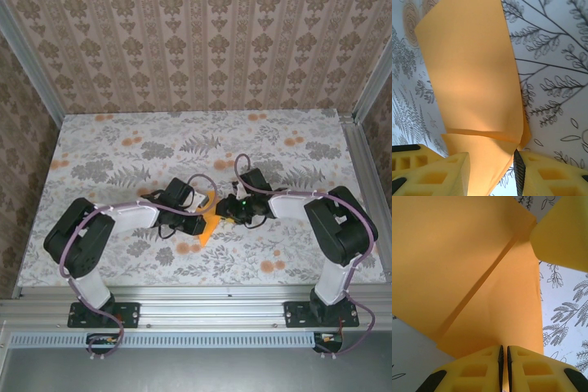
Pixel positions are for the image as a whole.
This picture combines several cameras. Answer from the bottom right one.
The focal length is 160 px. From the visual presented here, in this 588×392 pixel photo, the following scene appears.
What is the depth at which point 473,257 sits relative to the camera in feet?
0.319

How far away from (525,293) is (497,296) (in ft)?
0.066

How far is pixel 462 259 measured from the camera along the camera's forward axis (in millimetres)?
95

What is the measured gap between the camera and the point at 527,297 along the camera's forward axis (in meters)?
0.108

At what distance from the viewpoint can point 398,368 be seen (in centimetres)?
8.6

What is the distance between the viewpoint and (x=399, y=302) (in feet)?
0.280

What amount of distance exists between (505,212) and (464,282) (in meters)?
0.054

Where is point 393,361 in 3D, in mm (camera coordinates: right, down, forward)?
(-49, 35, 85)

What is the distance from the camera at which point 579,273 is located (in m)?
0.126

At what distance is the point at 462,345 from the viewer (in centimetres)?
9.5

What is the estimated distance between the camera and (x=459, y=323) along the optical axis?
0.094m

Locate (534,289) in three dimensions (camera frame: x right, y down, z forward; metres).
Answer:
(0.032, -0.003, 0.110)

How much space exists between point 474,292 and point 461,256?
0.023 meters

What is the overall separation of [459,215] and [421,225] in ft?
0.072

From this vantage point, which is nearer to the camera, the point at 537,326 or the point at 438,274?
the point at 438,274

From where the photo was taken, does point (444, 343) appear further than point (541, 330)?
No
